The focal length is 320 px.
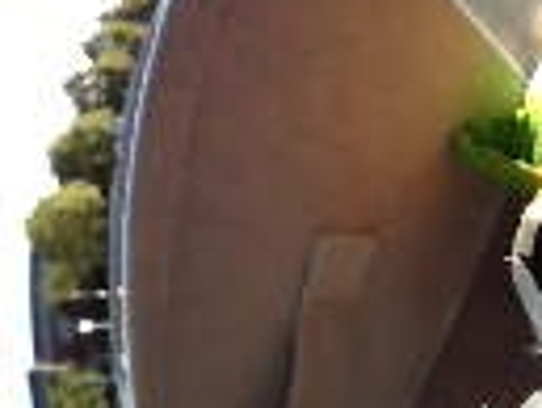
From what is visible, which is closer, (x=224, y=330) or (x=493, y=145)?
(x=224, y=330)

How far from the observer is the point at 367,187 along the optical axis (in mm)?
92

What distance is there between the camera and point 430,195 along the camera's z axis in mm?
107

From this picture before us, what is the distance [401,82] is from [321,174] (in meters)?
0.036

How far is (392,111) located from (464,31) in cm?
4.3

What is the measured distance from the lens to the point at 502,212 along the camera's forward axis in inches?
5.35

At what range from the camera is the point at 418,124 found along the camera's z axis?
0.094m

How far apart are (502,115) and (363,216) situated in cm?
7.9

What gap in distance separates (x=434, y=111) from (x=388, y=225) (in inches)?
1.62

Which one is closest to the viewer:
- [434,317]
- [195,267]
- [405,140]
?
[195,267]

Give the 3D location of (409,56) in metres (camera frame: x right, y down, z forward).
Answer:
(0.037, -0.044, 0.085)

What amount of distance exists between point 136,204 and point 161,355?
3.7 cm

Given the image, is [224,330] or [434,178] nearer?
[224,330]

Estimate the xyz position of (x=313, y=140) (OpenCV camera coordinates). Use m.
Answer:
(0.010, -0.016, 0.079)

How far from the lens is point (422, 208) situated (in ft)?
0.353

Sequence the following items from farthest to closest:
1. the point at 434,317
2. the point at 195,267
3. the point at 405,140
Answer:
1. the point at 434,317
2. the point at 405,140
3. the point at 195,267

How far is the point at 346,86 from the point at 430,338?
13.5cm

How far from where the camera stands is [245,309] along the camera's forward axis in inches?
3.28

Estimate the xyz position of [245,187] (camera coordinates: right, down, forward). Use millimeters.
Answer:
(-6, -4, 74)

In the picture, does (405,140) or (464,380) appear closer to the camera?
(405,140)

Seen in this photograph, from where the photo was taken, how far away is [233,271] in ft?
0.257

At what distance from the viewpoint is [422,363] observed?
0.489 ft

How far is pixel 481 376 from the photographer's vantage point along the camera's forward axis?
12.7 centimetres
